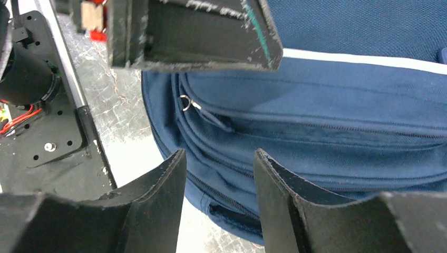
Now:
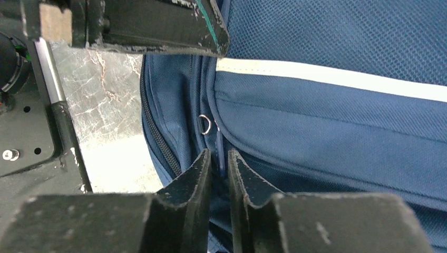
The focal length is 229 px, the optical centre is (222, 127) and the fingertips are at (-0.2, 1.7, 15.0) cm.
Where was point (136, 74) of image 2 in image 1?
[140, 82]
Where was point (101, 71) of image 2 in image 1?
[113, 81]
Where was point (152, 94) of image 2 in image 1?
[145, 93]
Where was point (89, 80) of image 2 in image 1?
[105, 89]
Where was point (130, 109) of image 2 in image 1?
[137, 108]
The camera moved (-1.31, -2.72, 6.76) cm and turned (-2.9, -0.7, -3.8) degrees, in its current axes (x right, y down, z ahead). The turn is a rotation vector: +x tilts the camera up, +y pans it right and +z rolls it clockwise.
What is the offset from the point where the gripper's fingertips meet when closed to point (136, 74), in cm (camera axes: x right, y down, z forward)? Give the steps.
Match in image 1: (140, 82)
Lens distortion: small, but the point shifts too little to triangulate reliably
Depth ≈ 21.7 cm
Right of the camera = (x - centre x) × depth / focal length = (136 - 222) × 21.7 / 229 = -8.1 cm
Down from the camera = (y - centre y) × depth / focal length = (74 - 127) × 21.7 / 229 = -5.0 cm
Offset = (right, down, depth) - fingertips = (-8.1, -5.0, 21.7) - (-0.2, 1.7, 15.0) = (-7.9, -6.7, 6.7) cm
Between the fingers? no
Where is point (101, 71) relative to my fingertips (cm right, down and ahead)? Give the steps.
Match in image 1: (113, 81)
Lens distortion: small
Without the rotation = (113, 81) rotated by (2.9, 0.7, 3.8) degrees = (119, 62)
Shift in x = 119 - 101 = 18 px
Pixels from centre = 119 - 222 = -103 px
Depth = (focal length × move right - pixels from centre × move ahead) / shift = (229 × (-1.31) - (-103) × 6.76) / 18 = (-299.99 - (-696.28)) / 18 = 396.29 / 18 = 22.0 cm
Right of the camera = (x - centre x) × depth / focal length = (101 - 222) × 22.0 / 229 = -11.6 cm
Down from the camera = (y - centre y) × depth / focal length = (71 - 127) × 22.0 / 229 = -5.4 cm
Offset = (right, down, depth) - fingertips = (-11.6, -5.4, 22.0) - (-0.2, 1.7, 15.0) = (-11.4, -7.1, 7.0) cm
Between the fingers? no
